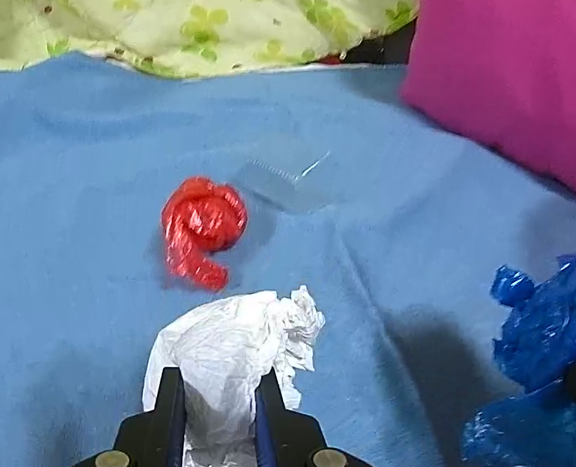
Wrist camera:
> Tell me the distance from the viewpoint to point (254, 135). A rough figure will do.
51 centimetres
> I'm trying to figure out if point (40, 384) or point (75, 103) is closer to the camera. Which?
point (40, 384)
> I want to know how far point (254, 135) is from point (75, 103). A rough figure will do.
29 centimetres
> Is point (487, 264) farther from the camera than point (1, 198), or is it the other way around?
point (1, 198)
